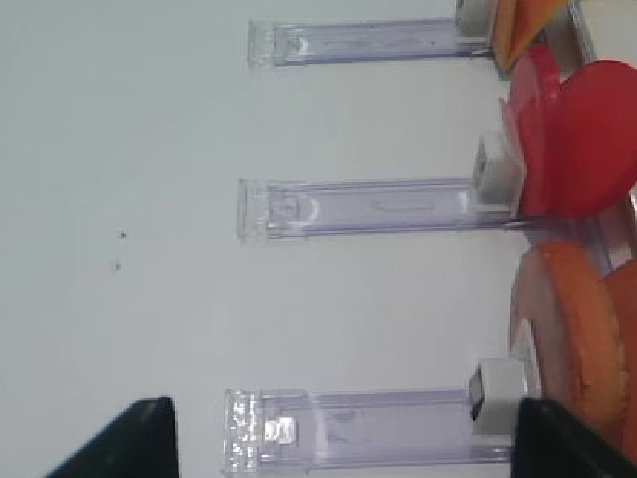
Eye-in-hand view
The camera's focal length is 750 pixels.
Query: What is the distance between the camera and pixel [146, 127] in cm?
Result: 45.6
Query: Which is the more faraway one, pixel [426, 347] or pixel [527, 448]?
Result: pixel [426, 347]
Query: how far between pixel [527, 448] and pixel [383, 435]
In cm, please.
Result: 23.0
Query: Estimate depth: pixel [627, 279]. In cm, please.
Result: 30.9
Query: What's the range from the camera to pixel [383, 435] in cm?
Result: 33.0
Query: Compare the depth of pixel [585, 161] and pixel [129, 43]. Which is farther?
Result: pixel [129, 43]
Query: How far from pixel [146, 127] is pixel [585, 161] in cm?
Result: 25.3
